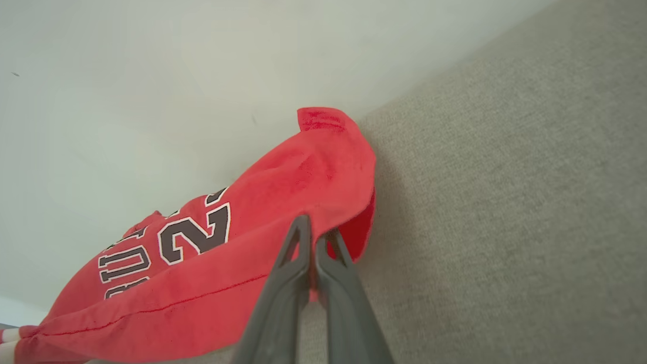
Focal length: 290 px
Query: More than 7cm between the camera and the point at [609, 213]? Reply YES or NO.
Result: YES
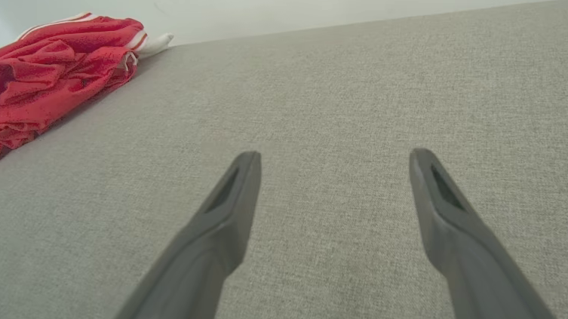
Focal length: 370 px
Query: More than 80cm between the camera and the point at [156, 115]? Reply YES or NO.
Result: NO
